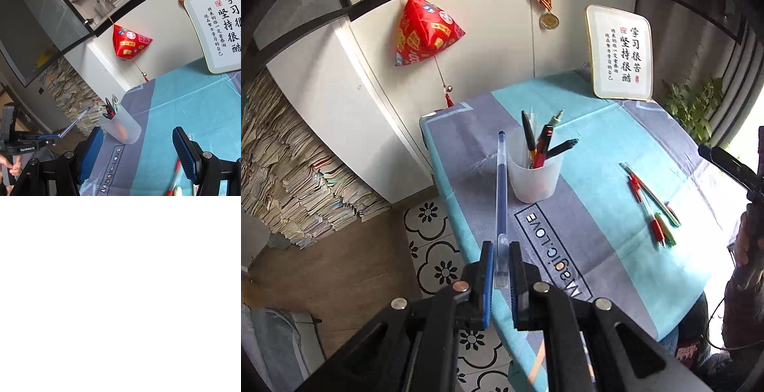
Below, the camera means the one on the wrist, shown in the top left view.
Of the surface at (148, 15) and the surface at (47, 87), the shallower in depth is the surface at (148, 15).
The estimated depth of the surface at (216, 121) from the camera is 204 millimeters.
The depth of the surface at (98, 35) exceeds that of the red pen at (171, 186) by 556 millimeters.
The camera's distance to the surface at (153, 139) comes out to 296 millimeters.
